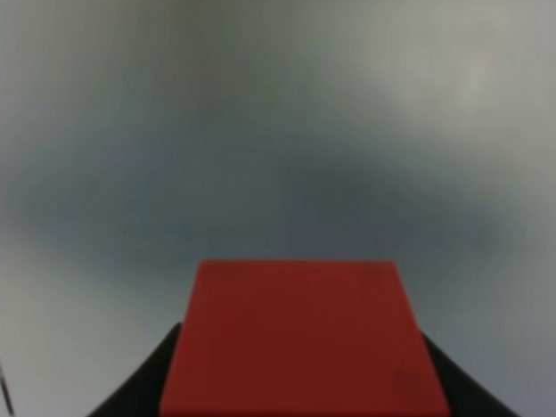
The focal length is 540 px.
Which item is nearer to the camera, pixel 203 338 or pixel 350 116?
pixel 203 338

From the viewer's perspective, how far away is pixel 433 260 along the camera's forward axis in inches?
6.87

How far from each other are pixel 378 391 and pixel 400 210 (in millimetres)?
90

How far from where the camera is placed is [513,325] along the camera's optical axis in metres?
0.179

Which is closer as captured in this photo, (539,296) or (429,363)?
(429,363)

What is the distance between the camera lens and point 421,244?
17.3 centimetres

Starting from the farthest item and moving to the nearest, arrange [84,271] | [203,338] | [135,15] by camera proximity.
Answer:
1. [84,271]
2. [135,15]
3. [203,338]

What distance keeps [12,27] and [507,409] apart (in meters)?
0.149

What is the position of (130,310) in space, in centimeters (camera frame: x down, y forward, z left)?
(3.4, 18.0, 4.9)

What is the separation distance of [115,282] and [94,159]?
4.2cm

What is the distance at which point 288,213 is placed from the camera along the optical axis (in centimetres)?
17.1

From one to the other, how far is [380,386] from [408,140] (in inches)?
3.58

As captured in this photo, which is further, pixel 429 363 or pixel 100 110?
pixel 100 110

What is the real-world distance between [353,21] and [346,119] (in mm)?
27

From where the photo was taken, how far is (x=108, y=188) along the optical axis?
0.164 m

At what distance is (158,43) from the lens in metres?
0.149

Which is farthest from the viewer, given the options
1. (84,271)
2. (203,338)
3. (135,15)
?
(84,271)

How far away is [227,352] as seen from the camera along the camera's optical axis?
9.3 centimetres

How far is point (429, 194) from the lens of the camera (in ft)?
0.547

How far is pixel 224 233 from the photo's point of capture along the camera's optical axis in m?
0.173

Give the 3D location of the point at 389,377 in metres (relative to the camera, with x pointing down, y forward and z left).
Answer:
(0.028, 0.090, -0.019)

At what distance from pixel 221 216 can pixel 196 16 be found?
5.9 cm

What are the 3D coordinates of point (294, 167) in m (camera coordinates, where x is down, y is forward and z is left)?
(-0.012, 0.166, -0.005)
